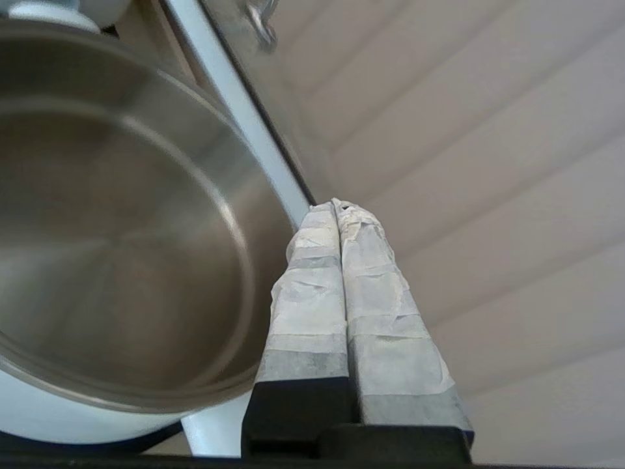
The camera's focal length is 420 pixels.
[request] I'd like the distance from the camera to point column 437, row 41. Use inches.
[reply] 16.1 inches
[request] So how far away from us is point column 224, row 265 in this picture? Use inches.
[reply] 17.3 inches
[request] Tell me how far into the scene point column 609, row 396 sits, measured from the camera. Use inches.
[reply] 13.3 inches
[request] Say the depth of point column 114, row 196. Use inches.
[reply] 15.6 inches
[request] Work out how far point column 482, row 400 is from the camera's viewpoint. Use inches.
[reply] 15.7 inches
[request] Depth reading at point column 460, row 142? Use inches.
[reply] 15.8 inches
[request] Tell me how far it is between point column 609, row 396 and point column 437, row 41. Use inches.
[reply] 13.6 inches
